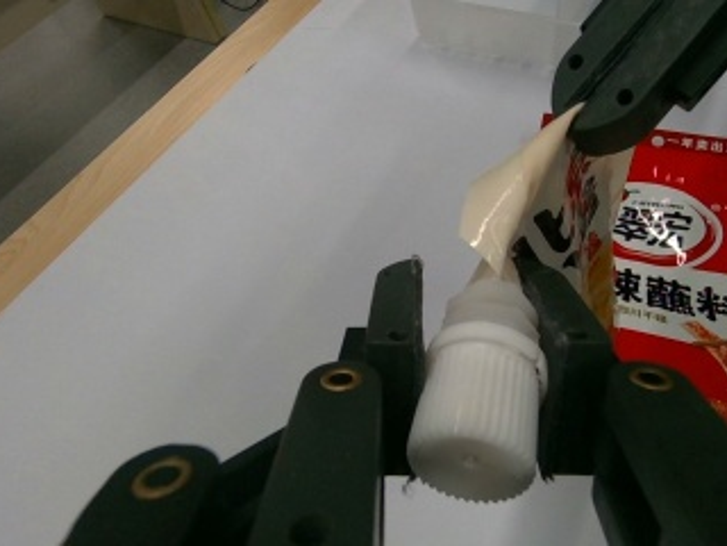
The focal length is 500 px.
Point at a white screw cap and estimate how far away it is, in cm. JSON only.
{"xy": [471, 444], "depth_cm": 7.2}
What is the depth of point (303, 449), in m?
0.059
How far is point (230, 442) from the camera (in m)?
0.275
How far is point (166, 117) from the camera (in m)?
0.468
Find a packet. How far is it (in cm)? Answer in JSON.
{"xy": [655, 221], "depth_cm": 31.0}
